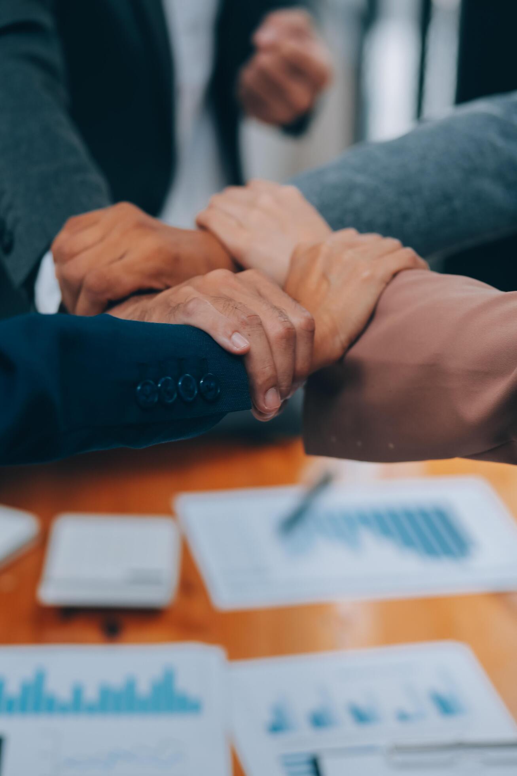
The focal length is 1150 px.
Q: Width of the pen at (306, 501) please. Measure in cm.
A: Roughly 1.1 centimeters.
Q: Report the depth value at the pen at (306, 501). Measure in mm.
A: 962 millimeters from the camera.
